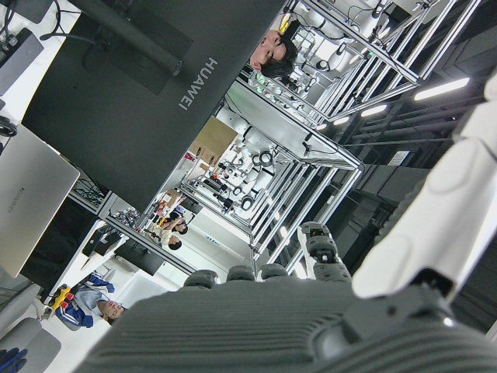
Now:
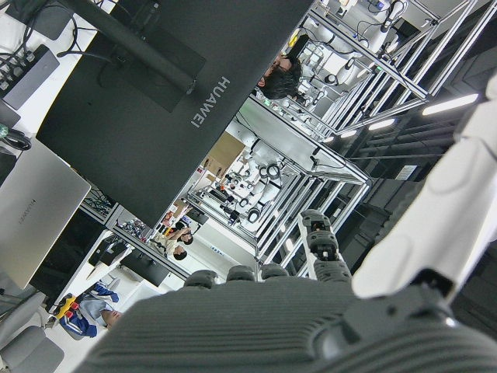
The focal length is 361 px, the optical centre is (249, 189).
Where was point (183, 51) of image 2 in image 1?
[169, 32]
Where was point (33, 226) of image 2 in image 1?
[23, 214]
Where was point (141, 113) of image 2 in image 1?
[128, 96]
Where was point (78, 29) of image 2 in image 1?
[61, 11]
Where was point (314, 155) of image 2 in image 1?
[307, 141]
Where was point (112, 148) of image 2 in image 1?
[99, 133]
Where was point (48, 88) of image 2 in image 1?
[32, 73]
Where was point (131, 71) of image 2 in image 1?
[117, 54]
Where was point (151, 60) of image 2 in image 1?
[135, 40]
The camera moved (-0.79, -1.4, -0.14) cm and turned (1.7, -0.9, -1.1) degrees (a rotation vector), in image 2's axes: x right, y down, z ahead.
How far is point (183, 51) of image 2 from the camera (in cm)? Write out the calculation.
Match in image 1: (169, 32)
Lens distortion: small
Corrected for the turn = (169, 32) rotated by (-1.7, 0.9, 1.1) degrees = (179, 44)
Shift in y = 44 - 51 = -7 px, too small to triangulate
Depth ≈ 68.4 cm
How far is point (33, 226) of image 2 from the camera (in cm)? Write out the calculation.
Match in image 1: (23, 214)
Lens distortion: small
Corrected for the turn = (23, 214) rotated by (-1.7, 0.9, 1.1) degrees = (30, 220)
Shift in y = 220 - 226 = -6 px, too small to triangulate
Depth ≈ 89.3 cm
